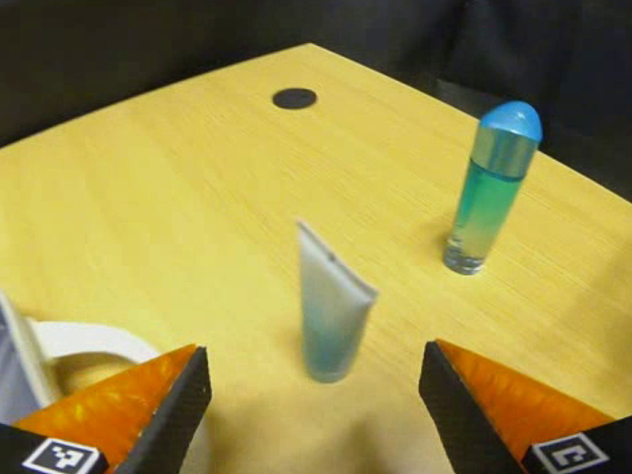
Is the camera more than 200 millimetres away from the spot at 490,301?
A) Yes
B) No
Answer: A
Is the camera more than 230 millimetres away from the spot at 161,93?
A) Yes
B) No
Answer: A
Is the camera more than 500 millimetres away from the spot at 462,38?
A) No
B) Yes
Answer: B
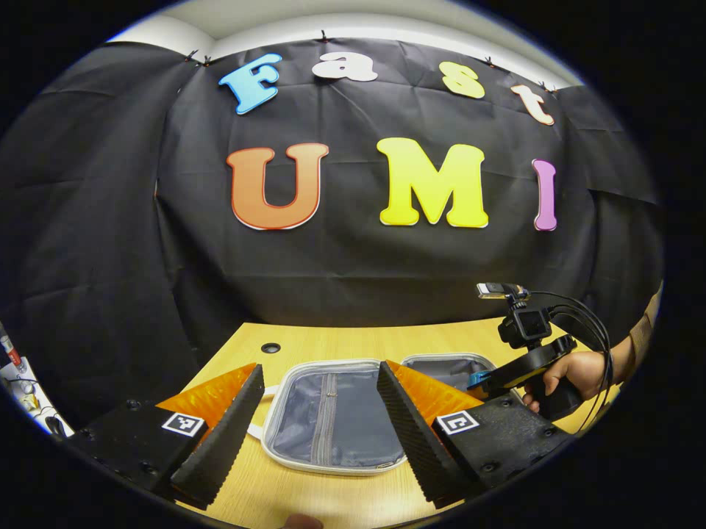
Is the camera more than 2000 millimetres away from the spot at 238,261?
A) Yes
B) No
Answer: B
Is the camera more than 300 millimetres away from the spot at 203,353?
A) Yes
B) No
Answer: A
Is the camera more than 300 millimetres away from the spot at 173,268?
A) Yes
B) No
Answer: A
